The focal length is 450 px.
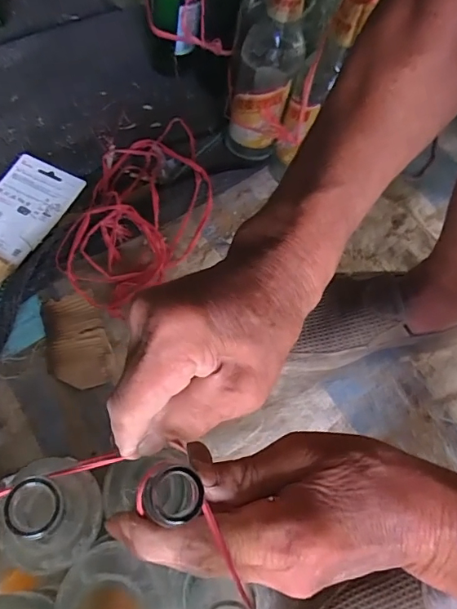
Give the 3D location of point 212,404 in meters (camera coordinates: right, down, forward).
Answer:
(-0.009, 0.050, 0.229)

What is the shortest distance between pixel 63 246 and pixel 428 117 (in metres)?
0.40

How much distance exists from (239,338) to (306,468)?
77mm

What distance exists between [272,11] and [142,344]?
0.41 metres

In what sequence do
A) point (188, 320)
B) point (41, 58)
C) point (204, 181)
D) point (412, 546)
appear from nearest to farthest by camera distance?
point (188, 320), point (412, 546), point (204, 181), point (41, 58)

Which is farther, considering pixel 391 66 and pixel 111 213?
pixel 111 213

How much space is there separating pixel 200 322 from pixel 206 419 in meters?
0.05

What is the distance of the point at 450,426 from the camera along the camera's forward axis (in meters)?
0.51

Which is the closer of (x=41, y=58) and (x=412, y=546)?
(x=412, y=546)

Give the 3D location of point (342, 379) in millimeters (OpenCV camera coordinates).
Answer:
(124, 82, 518)

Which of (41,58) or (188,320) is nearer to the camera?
(188,320)

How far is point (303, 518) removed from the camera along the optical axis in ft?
0.71

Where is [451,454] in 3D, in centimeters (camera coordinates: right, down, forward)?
(23.2, 15.6, 50.4)

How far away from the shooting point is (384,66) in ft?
0.90

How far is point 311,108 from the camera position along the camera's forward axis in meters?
0.51

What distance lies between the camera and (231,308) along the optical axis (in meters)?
0.23

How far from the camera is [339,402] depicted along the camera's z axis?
50.6 centimetres

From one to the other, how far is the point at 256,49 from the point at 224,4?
0.16 metres

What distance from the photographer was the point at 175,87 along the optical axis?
0.69 m

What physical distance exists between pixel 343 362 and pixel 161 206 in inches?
11.38

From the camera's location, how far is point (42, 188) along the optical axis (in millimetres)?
587

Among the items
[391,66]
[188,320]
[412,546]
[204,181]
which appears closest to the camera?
[188,320]

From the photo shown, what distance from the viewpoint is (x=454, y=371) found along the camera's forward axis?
536mm
